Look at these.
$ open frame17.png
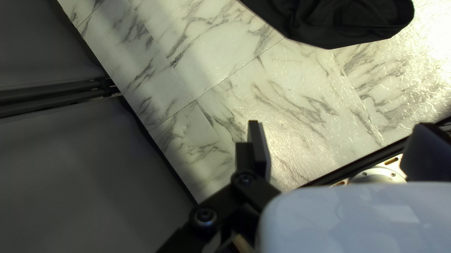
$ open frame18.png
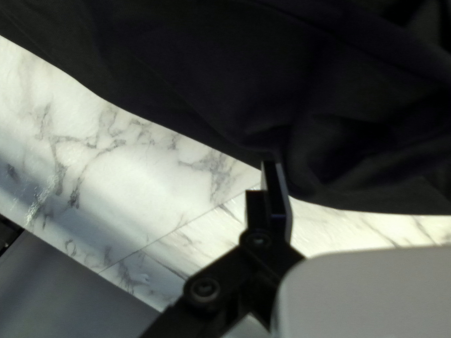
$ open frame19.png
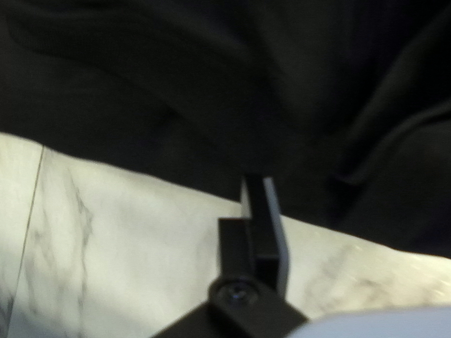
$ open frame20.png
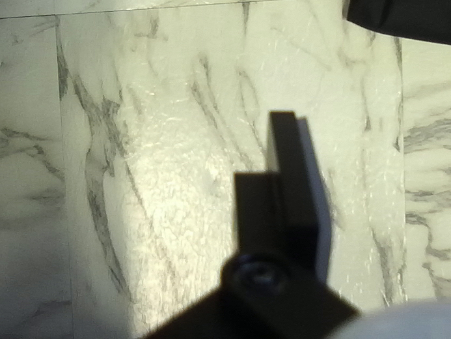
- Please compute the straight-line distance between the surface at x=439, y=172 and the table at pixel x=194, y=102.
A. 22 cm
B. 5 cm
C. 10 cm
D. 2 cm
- A. 22 cm
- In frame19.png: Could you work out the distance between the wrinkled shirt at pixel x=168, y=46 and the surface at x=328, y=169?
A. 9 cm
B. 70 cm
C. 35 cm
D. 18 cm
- A. 9 cm
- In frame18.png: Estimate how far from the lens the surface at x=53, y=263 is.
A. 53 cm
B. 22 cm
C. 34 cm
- A. 53 cm
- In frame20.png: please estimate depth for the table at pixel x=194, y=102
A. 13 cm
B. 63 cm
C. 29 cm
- B. 63 cm
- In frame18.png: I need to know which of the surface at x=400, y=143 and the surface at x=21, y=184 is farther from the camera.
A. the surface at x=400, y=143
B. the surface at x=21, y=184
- B. the surface at x=21, y=184
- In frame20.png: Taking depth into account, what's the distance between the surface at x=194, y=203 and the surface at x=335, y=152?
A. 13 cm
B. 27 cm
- A. 13 cm
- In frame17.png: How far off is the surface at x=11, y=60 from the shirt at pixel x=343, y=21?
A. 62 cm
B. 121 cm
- A. 62 cm
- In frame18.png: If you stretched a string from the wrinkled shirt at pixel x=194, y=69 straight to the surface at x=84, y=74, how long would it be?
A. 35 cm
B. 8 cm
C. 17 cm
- B. 8 cm
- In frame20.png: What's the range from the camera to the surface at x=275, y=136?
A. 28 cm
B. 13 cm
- B. 13 cm
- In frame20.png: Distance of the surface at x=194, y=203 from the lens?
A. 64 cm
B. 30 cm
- A. 64 cm
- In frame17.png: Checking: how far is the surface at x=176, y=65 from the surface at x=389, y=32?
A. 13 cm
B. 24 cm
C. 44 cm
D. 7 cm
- C. 44 cm
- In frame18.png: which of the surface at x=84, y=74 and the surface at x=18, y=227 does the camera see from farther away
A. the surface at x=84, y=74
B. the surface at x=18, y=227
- B. the surface at x=18, y=227
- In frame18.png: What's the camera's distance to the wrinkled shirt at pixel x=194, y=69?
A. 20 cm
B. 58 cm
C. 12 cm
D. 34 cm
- A. 20 cm
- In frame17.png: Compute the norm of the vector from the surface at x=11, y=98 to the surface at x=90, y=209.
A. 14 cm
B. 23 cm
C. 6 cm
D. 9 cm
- B. 23 cm
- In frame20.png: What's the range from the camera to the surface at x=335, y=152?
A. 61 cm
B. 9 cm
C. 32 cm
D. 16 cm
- A. 61 cm
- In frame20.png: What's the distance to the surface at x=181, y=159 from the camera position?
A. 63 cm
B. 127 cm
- A. 63 cm
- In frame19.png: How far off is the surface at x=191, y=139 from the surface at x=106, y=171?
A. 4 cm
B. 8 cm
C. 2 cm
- B. 8 cm
